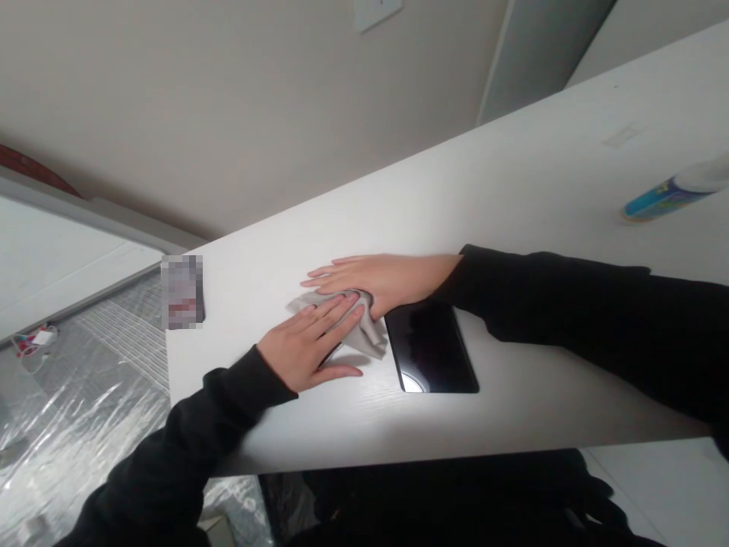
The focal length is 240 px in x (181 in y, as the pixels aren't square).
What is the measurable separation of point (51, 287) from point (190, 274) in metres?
0.676

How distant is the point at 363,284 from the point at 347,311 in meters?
0.053

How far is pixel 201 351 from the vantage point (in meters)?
0.341

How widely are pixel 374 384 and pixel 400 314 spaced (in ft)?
1.110

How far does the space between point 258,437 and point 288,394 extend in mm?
79

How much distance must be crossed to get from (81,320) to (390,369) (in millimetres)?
1115

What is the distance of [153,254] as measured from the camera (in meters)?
0.558

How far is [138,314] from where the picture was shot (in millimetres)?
627

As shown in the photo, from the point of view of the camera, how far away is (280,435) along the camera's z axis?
258 millimetres

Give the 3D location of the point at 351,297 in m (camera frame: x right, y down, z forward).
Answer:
(-0.017, 0.039, 0.296)

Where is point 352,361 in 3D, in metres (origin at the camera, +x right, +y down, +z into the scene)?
(-0.015, 0.136, 0.280)

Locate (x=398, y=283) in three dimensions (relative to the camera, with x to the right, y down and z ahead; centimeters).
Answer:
(3.2, 1.4, 25.9)

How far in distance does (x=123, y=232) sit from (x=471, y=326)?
0.754 meters

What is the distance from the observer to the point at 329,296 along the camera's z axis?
30.4cm

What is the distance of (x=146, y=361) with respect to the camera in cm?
57.3

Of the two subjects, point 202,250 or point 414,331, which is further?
point 414,331

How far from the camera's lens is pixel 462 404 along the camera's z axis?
25.5 cm

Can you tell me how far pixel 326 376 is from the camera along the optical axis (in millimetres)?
254

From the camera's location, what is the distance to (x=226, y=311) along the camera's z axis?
363 millimetres
